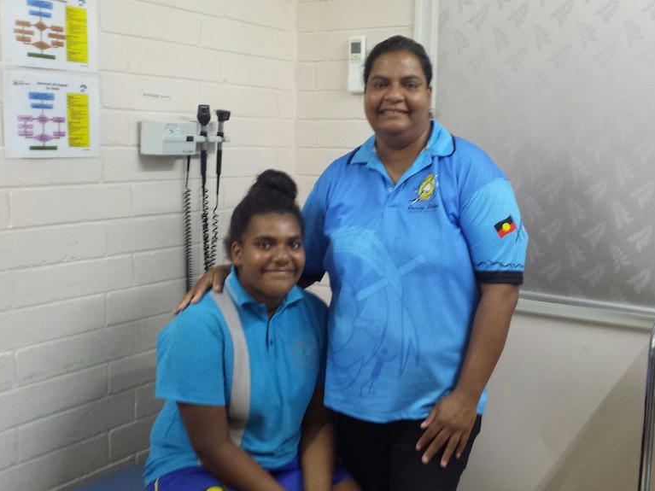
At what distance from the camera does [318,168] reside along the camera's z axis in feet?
8.96

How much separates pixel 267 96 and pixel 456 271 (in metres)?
1.33

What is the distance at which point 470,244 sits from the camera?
5.15 ft

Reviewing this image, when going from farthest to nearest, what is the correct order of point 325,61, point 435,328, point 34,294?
point 325,61 → point 34,294 → point 435,328

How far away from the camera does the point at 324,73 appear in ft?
8.75

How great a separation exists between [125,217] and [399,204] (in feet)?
3.16

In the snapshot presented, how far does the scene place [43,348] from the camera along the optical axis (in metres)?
2.00

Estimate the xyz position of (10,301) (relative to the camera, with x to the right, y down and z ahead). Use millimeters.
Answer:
(-849, 149, 1903)

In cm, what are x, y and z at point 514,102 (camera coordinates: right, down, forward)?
(60, -45, 225)

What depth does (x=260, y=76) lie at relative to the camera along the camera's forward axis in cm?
260

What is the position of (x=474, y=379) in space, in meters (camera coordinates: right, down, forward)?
(0.32, 0.30, 1.56)

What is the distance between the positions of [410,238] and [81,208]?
1.02 metres

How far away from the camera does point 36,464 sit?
79.4 inches

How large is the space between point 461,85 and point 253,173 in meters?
0.82

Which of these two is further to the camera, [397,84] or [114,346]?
[114,346]

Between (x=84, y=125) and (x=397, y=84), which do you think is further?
(x=84, y=125)

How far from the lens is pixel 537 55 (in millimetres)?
2197

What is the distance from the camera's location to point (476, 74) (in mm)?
2313

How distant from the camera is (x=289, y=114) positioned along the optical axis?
9.02 ft

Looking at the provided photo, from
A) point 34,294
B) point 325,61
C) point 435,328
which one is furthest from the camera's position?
point 325,61

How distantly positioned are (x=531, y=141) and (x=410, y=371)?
1.00 metres

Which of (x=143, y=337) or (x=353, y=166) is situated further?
(x=143, y=337)

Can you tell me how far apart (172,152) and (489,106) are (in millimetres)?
1031
